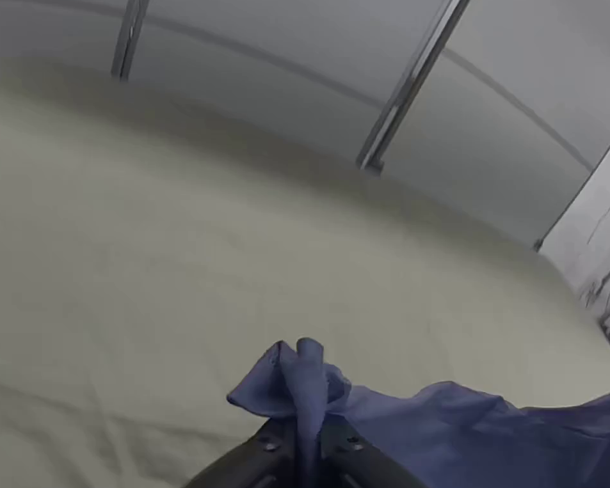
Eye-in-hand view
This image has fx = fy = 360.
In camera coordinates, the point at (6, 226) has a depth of 33.6 cm.
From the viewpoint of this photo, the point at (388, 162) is 144.1 cm away.
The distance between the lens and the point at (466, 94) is 128.3 cm.
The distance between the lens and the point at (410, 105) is 129.7 cm.
